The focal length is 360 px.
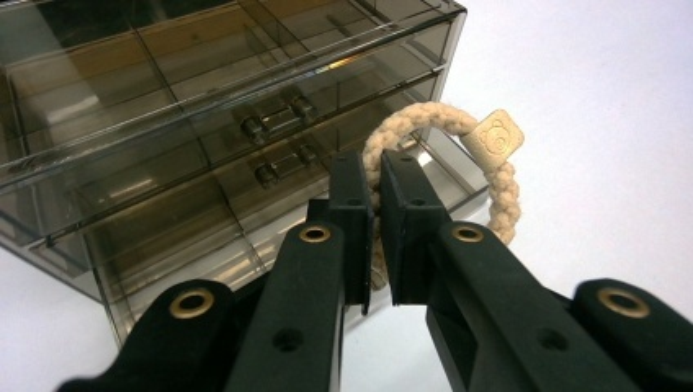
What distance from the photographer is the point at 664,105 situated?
315 mm

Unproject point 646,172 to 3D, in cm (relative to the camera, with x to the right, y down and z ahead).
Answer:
(22.9, -1.8, 26.9)

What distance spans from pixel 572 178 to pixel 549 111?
0.07 meters

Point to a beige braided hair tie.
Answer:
(499,175)

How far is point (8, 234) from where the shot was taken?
5.25 inches

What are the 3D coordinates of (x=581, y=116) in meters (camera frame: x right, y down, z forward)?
(0.202, -0.069, 0.304)

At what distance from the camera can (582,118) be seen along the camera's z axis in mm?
303

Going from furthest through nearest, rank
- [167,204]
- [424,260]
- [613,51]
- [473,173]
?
[613,51] → [473,173] → [167,204] → [424,260]

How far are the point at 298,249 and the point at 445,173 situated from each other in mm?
207

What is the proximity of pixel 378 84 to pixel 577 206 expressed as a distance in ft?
0.56

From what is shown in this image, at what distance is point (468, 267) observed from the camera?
66 mm

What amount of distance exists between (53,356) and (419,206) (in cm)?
21.8

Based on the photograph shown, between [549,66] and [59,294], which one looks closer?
[59,294]

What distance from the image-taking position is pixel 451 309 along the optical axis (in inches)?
2.91

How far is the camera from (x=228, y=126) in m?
0.16

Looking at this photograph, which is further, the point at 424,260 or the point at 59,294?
the point at 59,294

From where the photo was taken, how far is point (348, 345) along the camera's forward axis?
0.636ft

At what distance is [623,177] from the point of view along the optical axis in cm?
26.6
